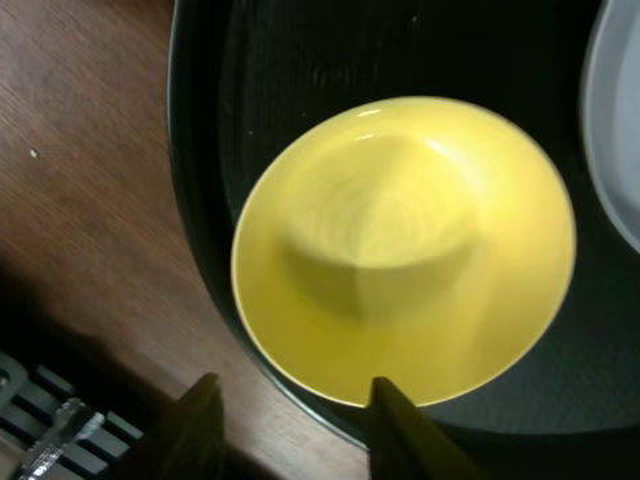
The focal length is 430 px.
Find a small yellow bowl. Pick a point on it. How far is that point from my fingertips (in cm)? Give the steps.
Where the fingertips would meet: at (291, 398), depth ≈ 9.5 cm
Small yellow bowl: at (404, 258), depth ≈ 19.8 cm
Ahead = object depth - fingertip depth = 19.8 - 9.5 = 10.3 cm
Right of the fingertips ≈ 5.2 cm
Down from the fingertips ≈ -2.6 cm
Total distance = sqrt(ahead^2 + right^2 + down^2) = sqrt(10.3^2 + 5.2^2 + (-2.6)^2) = 11.8 cm
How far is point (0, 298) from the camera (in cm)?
22.2
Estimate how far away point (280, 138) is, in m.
0.185
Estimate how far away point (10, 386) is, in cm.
20.6
